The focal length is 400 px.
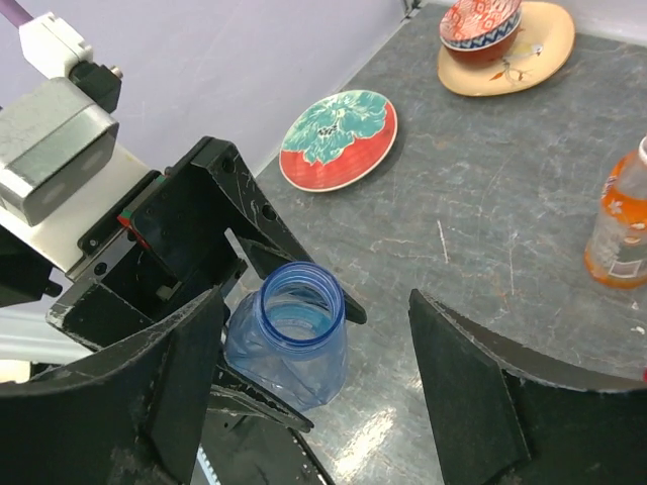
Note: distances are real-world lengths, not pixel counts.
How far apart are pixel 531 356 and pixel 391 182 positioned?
0.550 meters

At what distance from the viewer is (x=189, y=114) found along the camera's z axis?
2.270 ft

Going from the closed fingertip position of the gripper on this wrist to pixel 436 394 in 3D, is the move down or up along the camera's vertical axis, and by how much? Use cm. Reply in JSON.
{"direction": "down", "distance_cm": 2.4}

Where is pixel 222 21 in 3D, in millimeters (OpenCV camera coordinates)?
(-162, -364, 644)

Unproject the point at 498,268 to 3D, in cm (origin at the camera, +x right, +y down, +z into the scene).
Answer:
(22.0, 3.1, 48.9)

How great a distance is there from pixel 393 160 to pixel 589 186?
27.1cm

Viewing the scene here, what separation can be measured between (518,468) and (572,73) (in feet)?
2.177

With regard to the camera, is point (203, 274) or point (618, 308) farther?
point (618, 308)

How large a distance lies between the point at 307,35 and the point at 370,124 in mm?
235

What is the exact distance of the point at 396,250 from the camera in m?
0.561

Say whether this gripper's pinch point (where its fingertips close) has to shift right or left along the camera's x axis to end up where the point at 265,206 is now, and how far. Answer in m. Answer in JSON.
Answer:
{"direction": "left", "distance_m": 0.028}

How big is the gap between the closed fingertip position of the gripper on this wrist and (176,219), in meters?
0.085

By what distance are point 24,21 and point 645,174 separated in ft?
1.213

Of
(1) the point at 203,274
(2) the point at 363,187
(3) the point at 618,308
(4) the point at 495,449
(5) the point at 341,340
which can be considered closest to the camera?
(4) the point at 495,449

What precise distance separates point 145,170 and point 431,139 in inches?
20.50

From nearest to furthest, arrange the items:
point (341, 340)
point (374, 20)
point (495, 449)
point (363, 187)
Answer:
point (495, 449) < point (341, 340) < point (363, 187) < point (374, 20)

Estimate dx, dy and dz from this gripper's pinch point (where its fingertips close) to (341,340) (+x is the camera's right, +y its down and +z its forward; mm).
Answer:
(10, 20, 19)

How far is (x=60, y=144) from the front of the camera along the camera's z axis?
0.127 metres

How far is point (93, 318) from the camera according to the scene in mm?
152

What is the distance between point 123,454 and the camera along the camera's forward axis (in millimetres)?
73

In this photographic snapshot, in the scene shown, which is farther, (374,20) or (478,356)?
(374,20)

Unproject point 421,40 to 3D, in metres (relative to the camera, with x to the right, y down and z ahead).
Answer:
(0.187, -0.381, 0.738)

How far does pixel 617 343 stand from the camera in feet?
1.323

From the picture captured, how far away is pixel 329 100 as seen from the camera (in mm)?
733

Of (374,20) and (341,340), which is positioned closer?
(341,340)

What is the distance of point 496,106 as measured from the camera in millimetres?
599

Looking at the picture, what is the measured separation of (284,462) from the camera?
488mm
